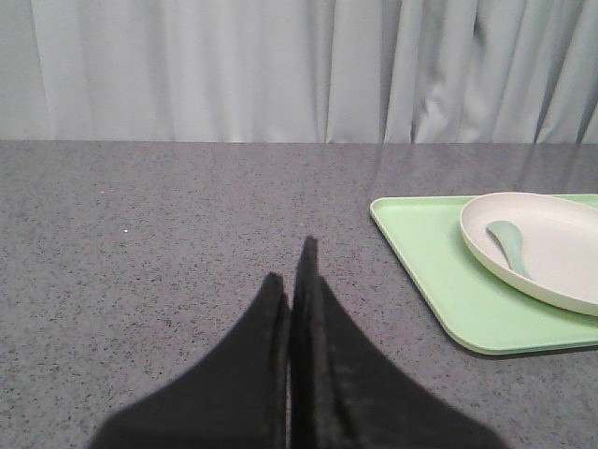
From where the picture was taken, the spot at pixel (543, 63) is about 82.8cm away.
From where the picture was taken, the spot at pixel (501, 210) is about 58.2cm away.
From where the picture was taken, the spot at pixel (502, 235) is about 52.6cm away.
From where the picture was taken, the spot at pixel (289, 257) is about 48.9cm away.
From where the picture was taken, the spot at pixel (29, 272) is about 43.6cm away.
